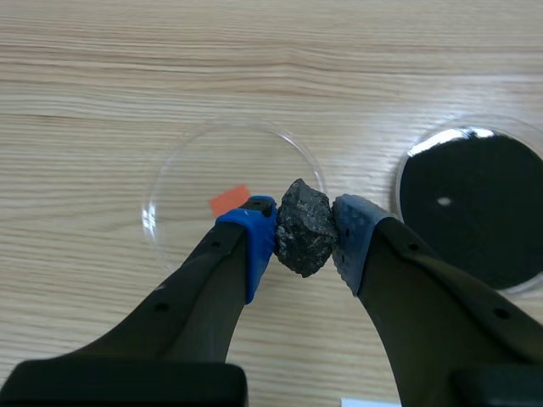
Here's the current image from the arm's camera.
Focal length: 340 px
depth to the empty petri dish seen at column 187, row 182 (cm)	18.3
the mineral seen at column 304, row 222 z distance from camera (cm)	12.7
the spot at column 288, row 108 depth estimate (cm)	19.1
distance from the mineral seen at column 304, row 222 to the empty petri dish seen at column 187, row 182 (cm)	8.3
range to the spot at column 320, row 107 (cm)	19.0
